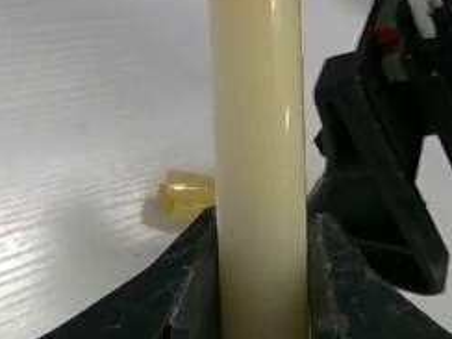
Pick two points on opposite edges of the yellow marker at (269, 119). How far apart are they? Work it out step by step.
True size ≈ 1.4 cm
Opposite edges: (216, 121), (303, 119)
Apparent size = √((303 - 216)² + (121 - 119)²) = 87 px
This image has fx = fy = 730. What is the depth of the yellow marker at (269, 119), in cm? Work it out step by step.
Distance from the camera = focal length · true size / apparent size = 730 · 1.4 / 87 = 11.7 cm
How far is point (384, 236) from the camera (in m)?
0.275
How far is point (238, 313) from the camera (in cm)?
10.3
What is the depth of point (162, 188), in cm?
34.3
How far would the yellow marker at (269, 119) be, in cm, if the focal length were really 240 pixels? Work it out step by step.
Distance from the camera = focal length · true size / apparent size = 240 · 1.4 / 87 = 3.9 cm
